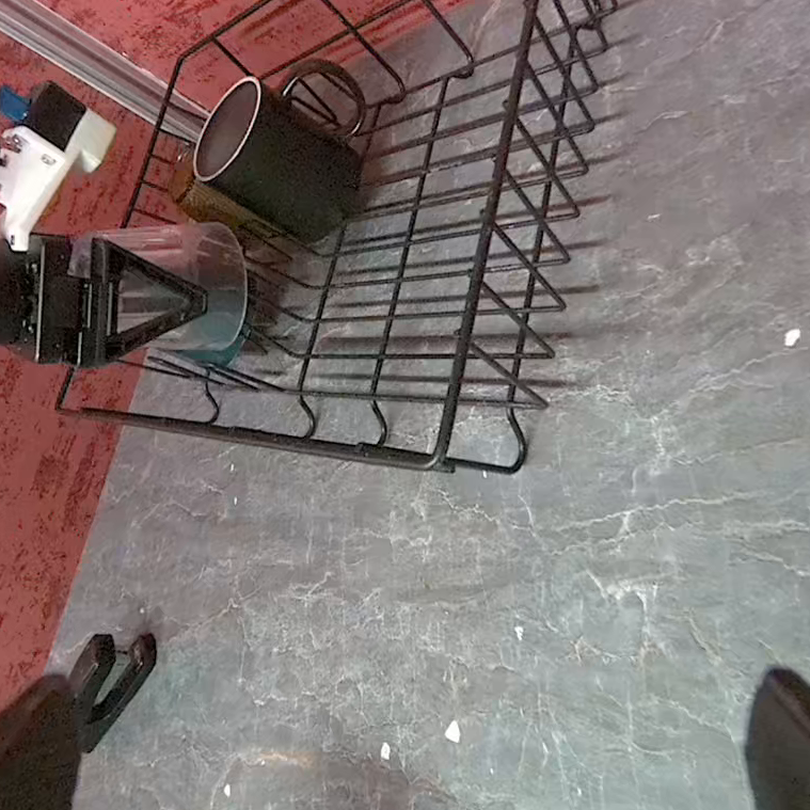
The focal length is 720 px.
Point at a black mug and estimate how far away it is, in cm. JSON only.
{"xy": [276, 161], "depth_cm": 50.7}
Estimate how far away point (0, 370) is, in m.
0.75
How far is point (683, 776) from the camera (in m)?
0.28
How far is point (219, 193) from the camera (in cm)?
52.5
